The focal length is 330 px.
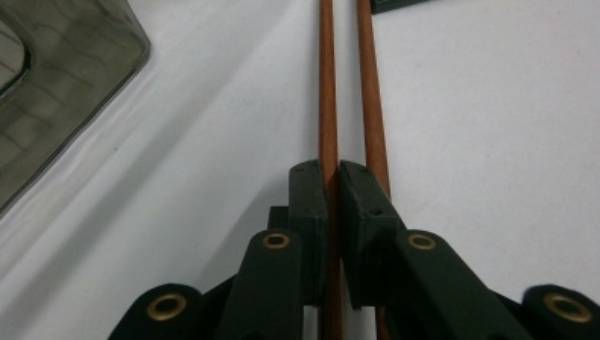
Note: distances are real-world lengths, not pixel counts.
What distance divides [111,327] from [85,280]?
17mm

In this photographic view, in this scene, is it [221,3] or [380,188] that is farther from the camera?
[221,3]

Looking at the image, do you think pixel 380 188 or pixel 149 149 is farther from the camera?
pixel 149 149

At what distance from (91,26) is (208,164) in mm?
56

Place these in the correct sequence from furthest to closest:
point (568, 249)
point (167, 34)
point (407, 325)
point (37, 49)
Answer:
1. point (167, 34)
2. point (568, 249)
3. point (37, 49)
4. point (407, 325)

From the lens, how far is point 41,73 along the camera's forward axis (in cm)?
9.4

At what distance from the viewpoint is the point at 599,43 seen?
14.0 centimetres

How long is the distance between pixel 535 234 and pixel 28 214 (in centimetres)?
17.3

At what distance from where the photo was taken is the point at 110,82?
0.12 m

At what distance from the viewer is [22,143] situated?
100 millimetres

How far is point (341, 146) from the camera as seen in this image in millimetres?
115

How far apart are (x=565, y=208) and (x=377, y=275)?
87 mm

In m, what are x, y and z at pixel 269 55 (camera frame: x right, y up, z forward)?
(-0.012, 0.046, 0.133)

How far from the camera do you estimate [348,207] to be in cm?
8.4

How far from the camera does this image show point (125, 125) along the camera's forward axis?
4.78 inches

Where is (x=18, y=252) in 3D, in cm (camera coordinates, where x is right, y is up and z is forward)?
(-9.1, -2.7, 10.6)

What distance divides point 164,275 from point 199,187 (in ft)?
0.10

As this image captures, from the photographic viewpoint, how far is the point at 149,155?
0.12 metres

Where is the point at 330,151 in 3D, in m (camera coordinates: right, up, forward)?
(0.009, 0.006, 0.098)

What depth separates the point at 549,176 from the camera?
0.12 metres

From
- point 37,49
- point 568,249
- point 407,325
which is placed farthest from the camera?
point 568,249

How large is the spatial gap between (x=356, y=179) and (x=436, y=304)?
1.58 inches
